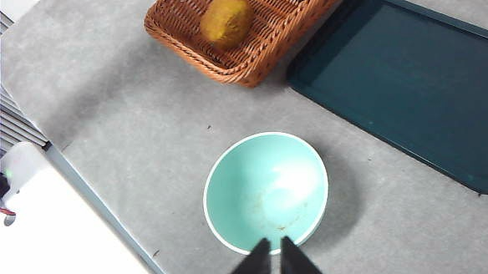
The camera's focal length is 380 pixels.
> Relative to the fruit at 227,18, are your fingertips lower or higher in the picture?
Lower.
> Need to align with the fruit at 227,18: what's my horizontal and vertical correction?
Left by 56 millimeters, up by 65 millimeters.
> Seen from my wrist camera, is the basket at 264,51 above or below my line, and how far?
Up by 34 millimeters.
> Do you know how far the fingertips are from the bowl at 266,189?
Approximately 283 millimeters.
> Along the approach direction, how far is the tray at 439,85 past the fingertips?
Approximately 291 millimeters.
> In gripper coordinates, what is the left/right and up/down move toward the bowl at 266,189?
Left by 9 millimeters, down by 105 millimeters.
